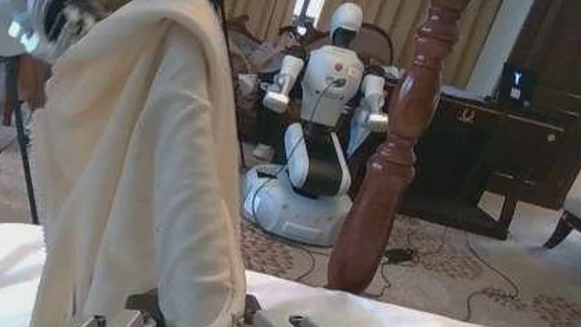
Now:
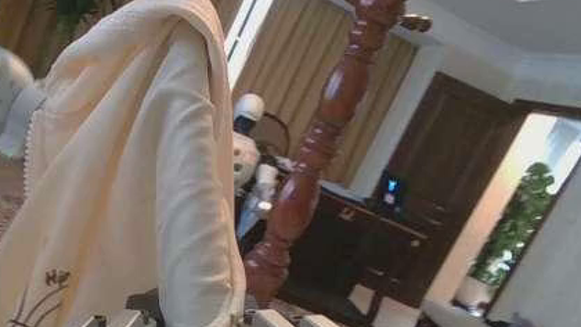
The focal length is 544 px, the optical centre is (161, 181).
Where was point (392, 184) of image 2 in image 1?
[517, 77]
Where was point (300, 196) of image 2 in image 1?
[422, 89]
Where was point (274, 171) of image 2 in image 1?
[381, 81]
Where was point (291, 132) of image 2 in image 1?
[393, 38]
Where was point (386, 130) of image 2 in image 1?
[504, 19]
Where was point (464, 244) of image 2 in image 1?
out of view
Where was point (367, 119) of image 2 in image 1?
[480, 11]
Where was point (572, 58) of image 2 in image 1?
out of view
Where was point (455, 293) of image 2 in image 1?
out of view
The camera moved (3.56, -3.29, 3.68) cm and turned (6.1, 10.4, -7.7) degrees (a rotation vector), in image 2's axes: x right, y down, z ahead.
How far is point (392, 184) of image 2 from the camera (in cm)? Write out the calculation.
Match in image 1: (517, 77)
Lens distortion: small
Corrected for the turn = (517, 77) rotated by (-6.1, -10.4, 7.7) degrees = (393, 180)
Parallax in y = 180 - 184 = -4 px, too small to triangulate
Estimated depth ~ 365.8 cm
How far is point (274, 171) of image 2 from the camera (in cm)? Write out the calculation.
Match in image 1: (381, 81)
Lens distortion: small
Corrected for the turn = (381, 81) rotated by (-6.1, -10.4, 7.7) degrees = (278, 166)
Parallax in y = 166 - 171 = -5 px, too small to triangulate
Estimated depth ~ 289.3 cm
